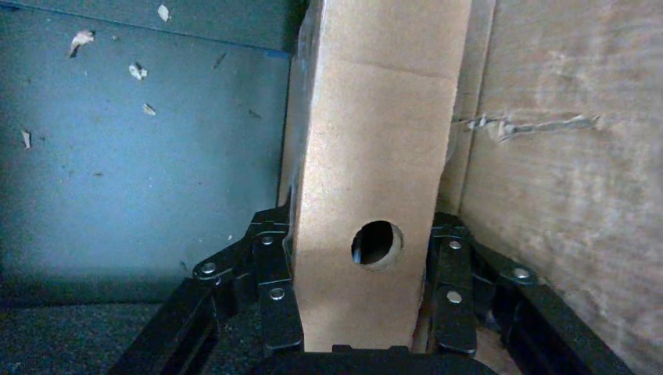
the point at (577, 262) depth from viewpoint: 4.2 inches
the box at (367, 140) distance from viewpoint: 4.4 inches
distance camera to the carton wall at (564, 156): 4.5 inches
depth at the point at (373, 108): 4.4 inches
